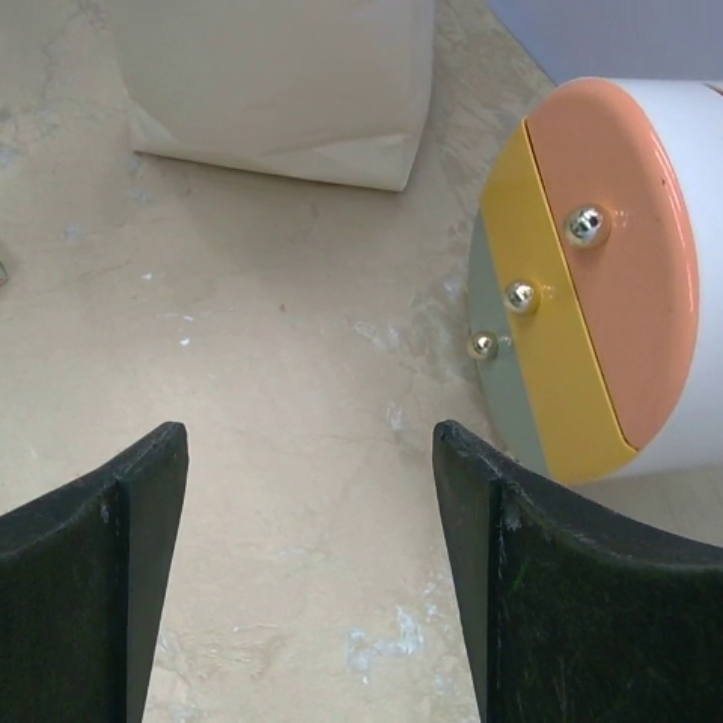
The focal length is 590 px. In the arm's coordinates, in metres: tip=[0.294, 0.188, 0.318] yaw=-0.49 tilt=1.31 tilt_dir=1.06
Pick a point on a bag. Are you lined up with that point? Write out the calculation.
Bag: pixel (302, 89)
Where the gripper would land if lowered straight down: (285, 560)
Offset right in the image ≈ 0.004 m
Offset up in the image ≈ 0.332 m
Image right, in the arm's axes = (cos(yaw), sin(yaw)) = (cos(-0.49), sin(-0.49)) = (0.882, -0.471)
Image up, in the arm's axes = (-sin(yaw), cos(yaw)) = (0.471, 0.882)
Move = offset right · image right + offset up · image up = 0.004 · (0.882, -0.471) + 0.332 · (0.471, 0.882) = (0.160, 0.291) m
New position = tip + move = (0.294, 0.188) + (0.160, 0.291) = (0.454, 0.479) m
Length of the move = √(0.160² + 0.291²) = 0.332 m
Lined up (within 0.02 m)? 0.332 ≥ 0.02, so no
